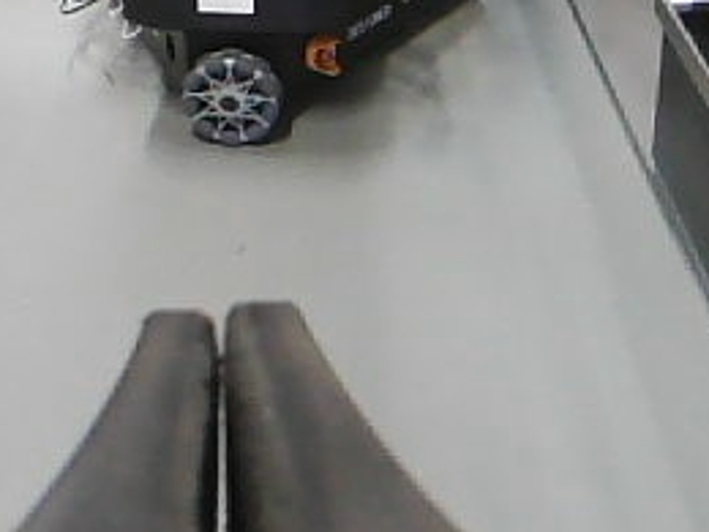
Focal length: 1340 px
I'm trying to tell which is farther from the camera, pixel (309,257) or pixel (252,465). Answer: From the camera's viewpoint, the farther of pixel (309,257) and pixel (252,465) is pixel (309,257).
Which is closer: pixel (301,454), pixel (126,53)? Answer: Comparing how far pixel (301,454) and pixel (126,53) are from the camera, the nearer is pixel (301,454).
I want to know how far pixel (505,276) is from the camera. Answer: Relative to the camera, pixel (505,276) sits at a depth of 1.69 meters.
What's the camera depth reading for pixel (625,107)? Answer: The camera sees pixel (625,107) at a depth of 1.94 meters.
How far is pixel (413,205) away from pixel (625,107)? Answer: A string stretched from pixel (413,205) to pixel (625,107) would measure 0.36 meters.
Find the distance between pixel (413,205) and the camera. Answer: Along the camera's viewing axis, pixel (413,205) is 1.82 meters out.
